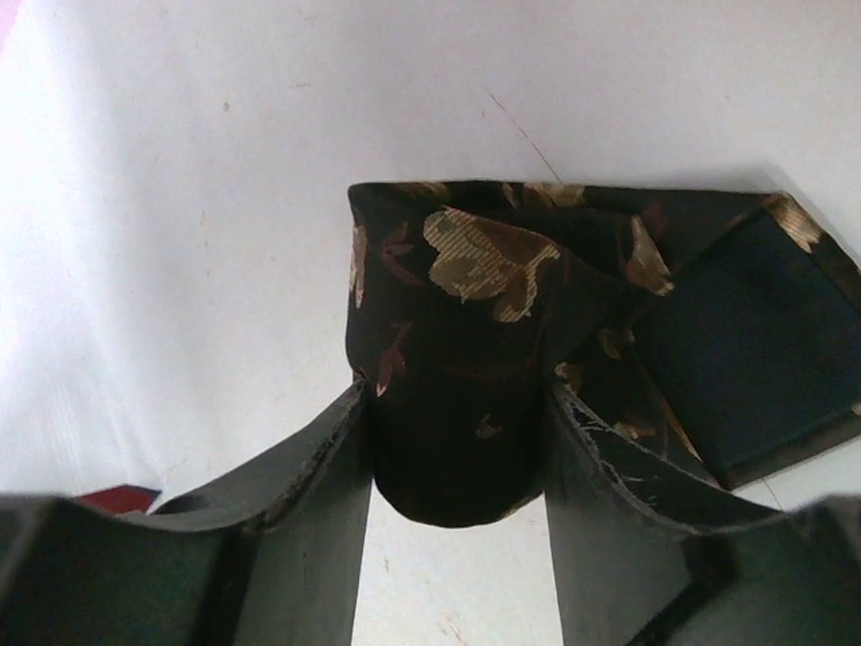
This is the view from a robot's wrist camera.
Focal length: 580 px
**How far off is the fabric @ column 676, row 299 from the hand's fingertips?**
About 6.5 centimetres

